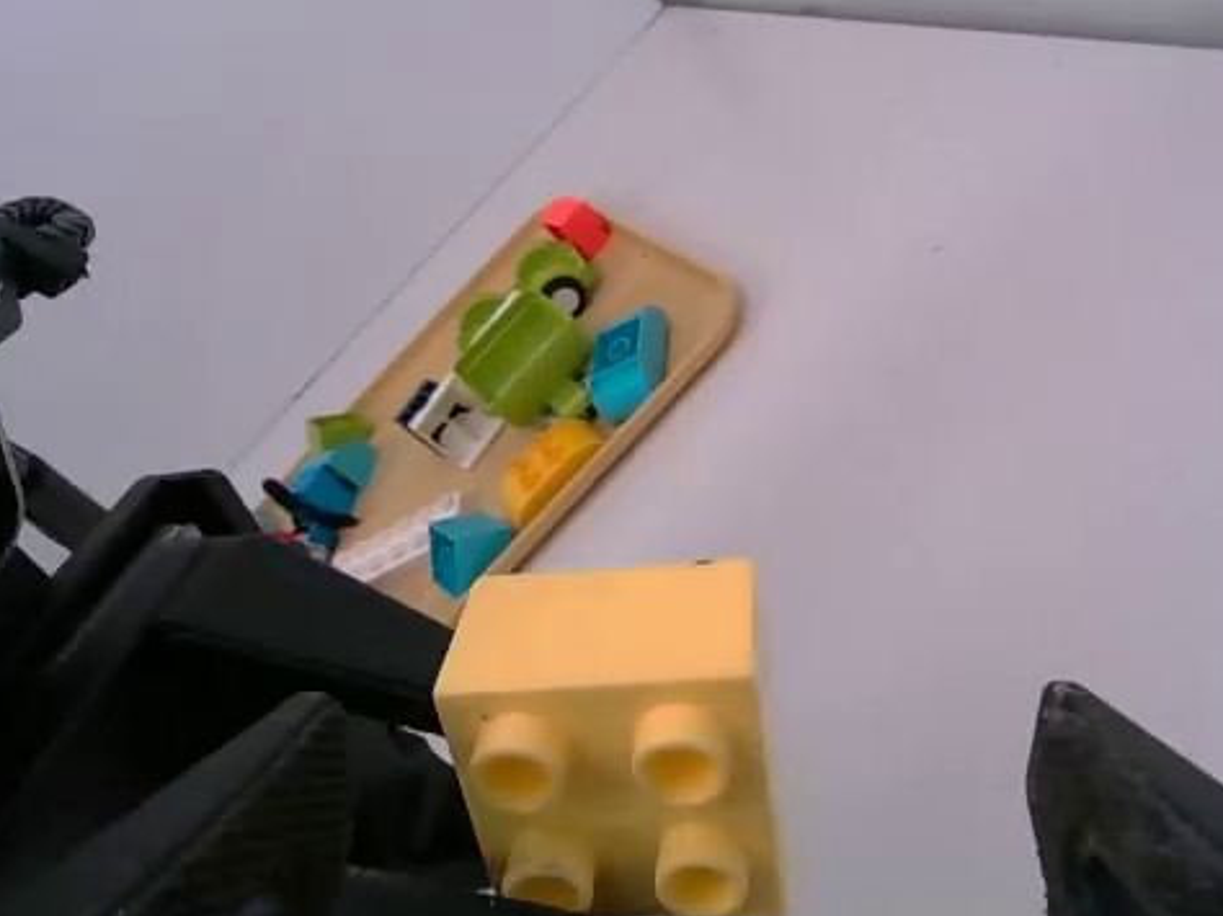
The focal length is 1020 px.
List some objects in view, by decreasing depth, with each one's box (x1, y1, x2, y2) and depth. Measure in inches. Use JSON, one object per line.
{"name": "green toy block", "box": [307, 413, 374, 452], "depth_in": 26.2}
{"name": "blue toy block", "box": [289, 441, 377, 516], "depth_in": 24.4}
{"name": "red toy block", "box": [542, 196, 612, 261], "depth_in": 24.4}
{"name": "green toy block", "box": [516, 240, 601, 317], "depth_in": 23.5}
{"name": "white toy block", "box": [405, 374, 503, 470], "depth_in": 22.3}
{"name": "wooden tray", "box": [343, 217, 741, 624], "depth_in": 20.7}
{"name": "green toy block", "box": [454, 289, 591, 426], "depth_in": 20.5}
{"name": "green toy block", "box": [550, 382, 591, 418], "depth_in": 20.1}
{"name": "blue toy block", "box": [588, 307, 668, 423], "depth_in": 19.7}
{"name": "blue toy block", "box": [428, 513, 516, 596], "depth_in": 18.8}

